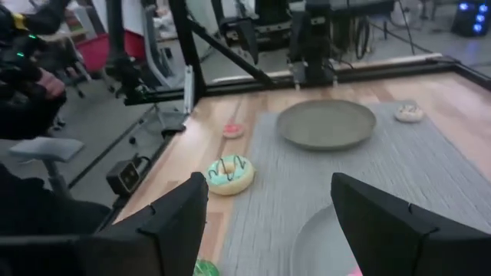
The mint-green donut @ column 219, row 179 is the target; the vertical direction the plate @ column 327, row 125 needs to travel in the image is down.
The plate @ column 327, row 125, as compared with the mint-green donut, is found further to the right in the image.
